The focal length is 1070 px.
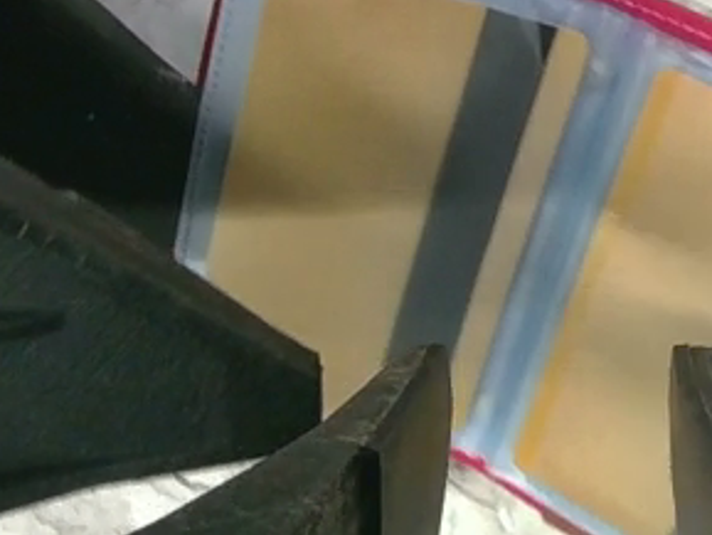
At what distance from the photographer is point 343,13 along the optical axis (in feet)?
0.662

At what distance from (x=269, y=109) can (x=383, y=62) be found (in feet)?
0.091

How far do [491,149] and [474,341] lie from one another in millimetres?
38

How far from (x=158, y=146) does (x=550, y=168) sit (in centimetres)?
6.6

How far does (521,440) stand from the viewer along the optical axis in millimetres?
208

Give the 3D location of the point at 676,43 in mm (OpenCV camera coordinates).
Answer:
(53, -38, 172)

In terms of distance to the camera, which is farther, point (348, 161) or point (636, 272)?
point (348, 161)

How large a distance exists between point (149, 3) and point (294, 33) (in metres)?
0.048

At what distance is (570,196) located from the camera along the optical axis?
187 mm

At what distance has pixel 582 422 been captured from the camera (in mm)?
198

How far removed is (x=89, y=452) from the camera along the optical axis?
0.472 ft

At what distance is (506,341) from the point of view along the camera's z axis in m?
0.203

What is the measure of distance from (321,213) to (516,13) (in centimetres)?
5.8

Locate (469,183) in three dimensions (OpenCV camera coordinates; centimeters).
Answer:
(2.1, -1.5, 19.8)

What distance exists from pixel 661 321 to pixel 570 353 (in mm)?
20

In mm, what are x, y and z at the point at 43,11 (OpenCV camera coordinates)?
(-47, -40, 182)

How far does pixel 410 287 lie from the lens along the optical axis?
0.212 metres

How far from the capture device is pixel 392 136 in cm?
20.4

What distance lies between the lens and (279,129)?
0.712ft
